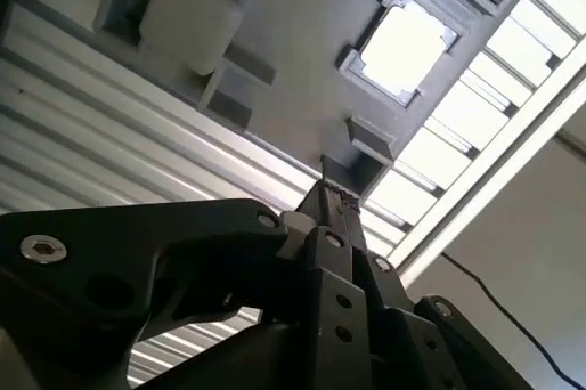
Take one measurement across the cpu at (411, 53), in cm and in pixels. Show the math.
True span: about 4.3 cm
Opposite edges: (375, 30), (431, 67)
Span in the image = sqrt((431 - 375)^2 + (67 - 30)^2) = 67 px
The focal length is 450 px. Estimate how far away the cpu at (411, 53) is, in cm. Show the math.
Depth = focal length * true span / span in the image = 450 * 4.3 / 67 = 28.9 cm
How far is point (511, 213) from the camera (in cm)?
71.8
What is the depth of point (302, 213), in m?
0.135
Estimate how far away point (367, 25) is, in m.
0.286
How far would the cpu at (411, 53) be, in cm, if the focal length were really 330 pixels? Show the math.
Depth = focal length * true span / span in the image = 330 * 4.3 / 67 = 21.2 cm
